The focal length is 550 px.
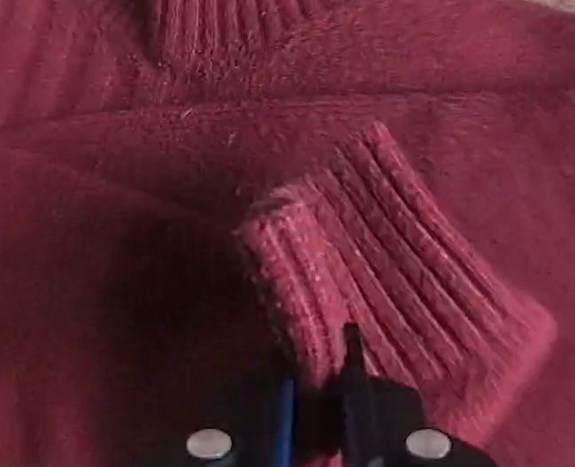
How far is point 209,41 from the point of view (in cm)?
17.2

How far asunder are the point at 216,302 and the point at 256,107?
60 mm

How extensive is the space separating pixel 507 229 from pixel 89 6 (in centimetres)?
16.9

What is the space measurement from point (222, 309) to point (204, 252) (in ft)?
0.055

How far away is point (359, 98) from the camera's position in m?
0.154

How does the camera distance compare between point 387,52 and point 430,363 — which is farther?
point 387,52

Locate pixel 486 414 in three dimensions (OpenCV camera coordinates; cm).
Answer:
(4.6, 4.3, 11.6)

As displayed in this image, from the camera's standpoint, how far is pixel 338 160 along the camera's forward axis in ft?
0.449

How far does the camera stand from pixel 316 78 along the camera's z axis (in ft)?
0.527

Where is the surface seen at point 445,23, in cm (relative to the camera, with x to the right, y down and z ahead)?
(5.0, -6.6, 15.7)

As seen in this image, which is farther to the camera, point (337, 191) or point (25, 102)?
point (25, 102)

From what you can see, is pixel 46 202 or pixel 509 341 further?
pixel 46 202

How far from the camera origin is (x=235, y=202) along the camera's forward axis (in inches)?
5.98

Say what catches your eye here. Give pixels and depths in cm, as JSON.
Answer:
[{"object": "sweater", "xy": [46, 267], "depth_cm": 15.8}]

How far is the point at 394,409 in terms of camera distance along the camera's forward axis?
0.090 m

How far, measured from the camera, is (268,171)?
0.152m

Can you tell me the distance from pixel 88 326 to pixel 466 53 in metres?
0.140

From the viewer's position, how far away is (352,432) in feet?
0.280
